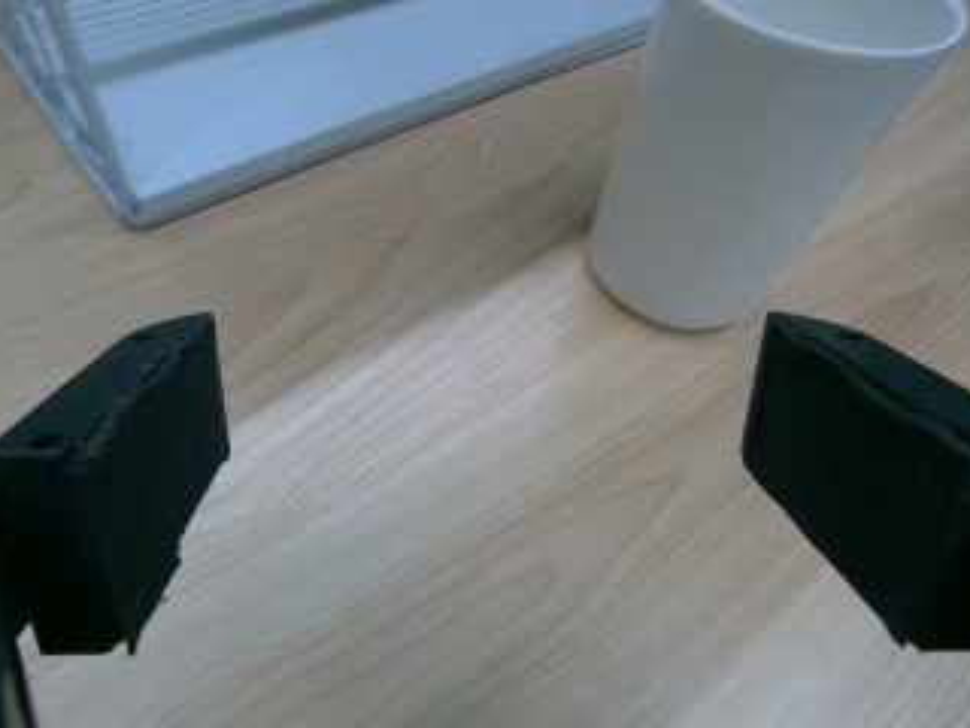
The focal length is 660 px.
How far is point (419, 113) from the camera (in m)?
0.284
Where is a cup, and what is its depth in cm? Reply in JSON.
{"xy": [765, 150], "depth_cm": 16.9}
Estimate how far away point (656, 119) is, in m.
0.184
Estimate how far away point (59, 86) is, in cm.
24.9
